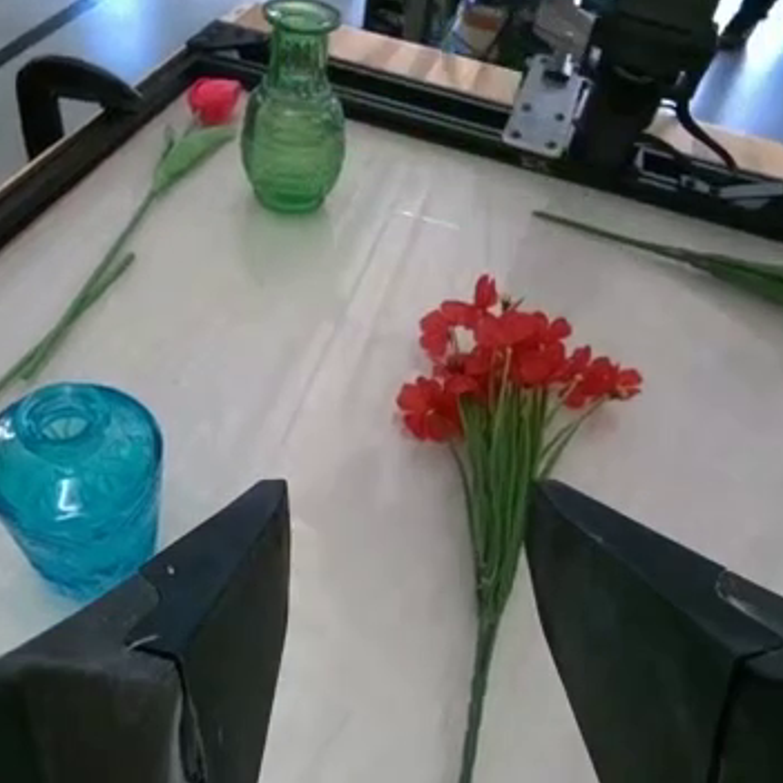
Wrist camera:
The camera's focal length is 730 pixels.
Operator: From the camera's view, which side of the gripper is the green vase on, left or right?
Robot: left
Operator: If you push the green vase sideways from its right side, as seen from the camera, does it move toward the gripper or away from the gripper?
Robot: away from the gripper
